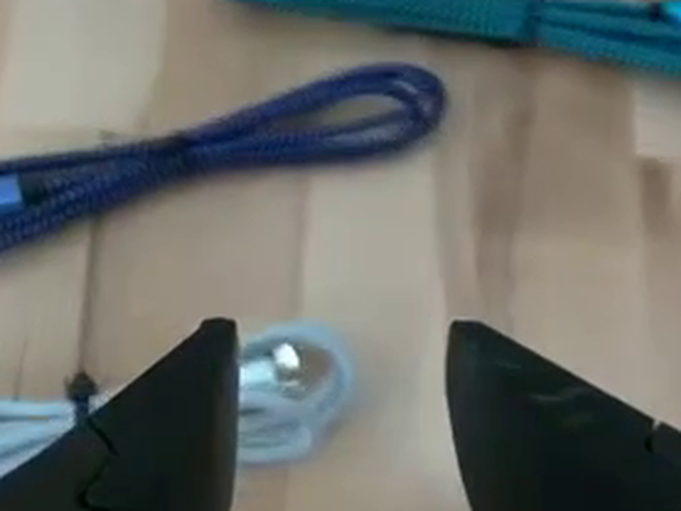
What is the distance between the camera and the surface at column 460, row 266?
21.0 cm
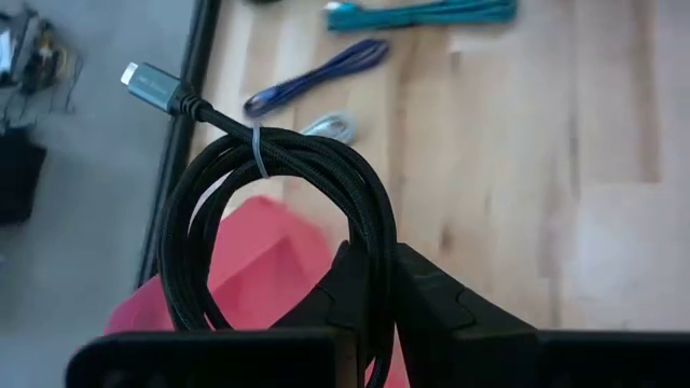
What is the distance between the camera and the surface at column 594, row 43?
24.4 cm
